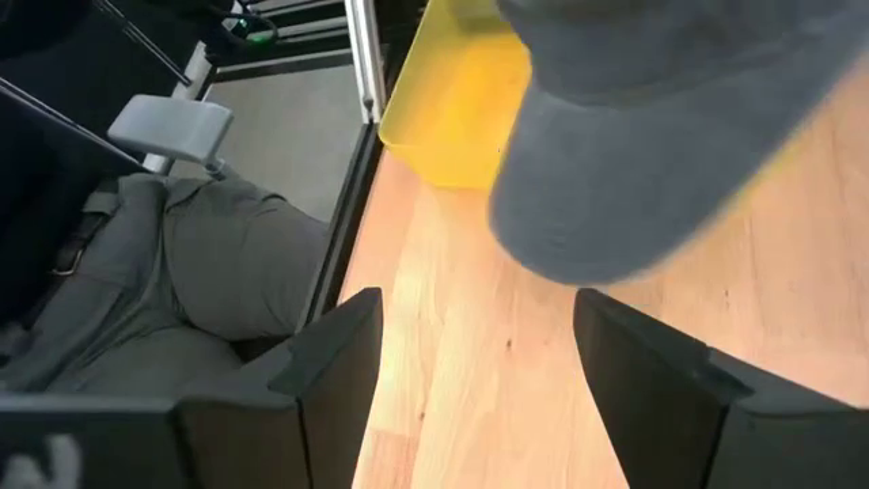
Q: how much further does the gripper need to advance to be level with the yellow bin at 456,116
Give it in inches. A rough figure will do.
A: Roughly 12 inches
